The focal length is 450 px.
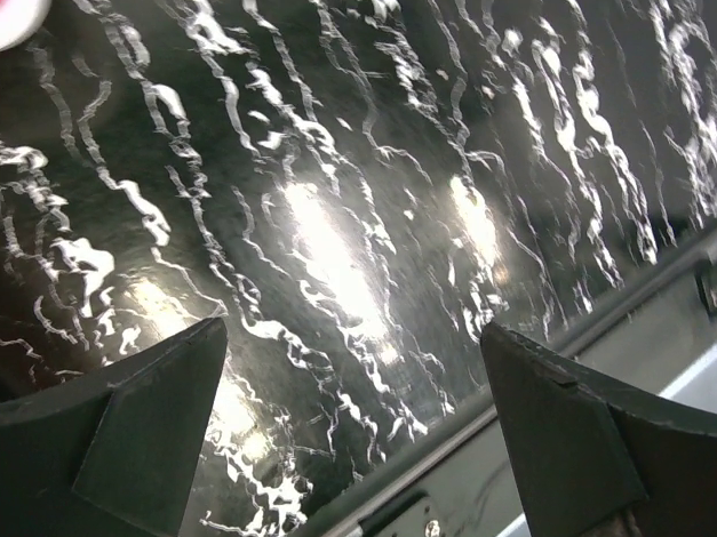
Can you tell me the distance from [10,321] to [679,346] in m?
0.680

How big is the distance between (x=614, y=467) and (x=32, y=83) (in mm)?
375

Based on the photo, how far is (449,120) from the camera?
0.400 metres

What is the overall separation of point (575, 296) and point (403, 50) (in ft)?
1.008

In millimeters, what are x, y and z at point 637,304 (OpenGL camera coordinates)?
(323, -42, -511)

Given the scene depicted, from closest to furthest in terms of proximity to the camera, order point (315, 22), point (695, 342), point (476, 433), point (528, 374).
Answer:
point (528, 374) → point (315, 22) → point (476, 433) → point (695, 342)

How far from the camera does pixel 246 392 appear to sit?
0.369 metres

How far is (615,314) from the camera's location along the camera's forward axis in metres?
0.502

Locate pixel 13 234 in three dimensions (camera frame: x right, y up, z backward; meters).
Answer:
(-0.235, 0.023, -0.301)

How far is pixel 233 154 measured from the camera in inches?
13.49

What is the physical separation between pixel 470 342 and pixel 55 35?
1.352ft

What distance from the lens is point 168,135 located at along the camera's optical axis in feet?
1.069

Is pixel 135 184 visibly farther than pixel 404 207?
No

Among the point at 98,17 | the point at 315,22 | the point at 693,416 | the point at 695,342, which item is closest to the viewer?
the point at 693,416

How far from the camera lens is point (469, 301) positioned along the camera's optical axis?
16.99 inches

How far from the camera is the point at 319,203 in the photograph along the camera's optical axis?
1.213 feet

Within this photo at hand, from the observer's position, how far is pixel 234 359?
0.363 metres

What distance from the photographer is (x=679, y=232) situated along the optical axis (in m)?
0.519

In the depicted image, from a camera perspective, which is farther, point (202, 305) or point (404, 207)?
point (404, 207)

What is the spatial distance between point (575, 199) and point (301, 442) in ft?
1.189

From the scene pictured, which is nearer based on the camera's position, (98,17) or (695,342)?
(98,17)

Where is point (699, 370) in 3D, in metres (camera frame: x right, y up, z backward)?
(0.433, -0.130, -0.558)

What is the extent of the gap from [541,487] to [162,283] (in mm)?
305
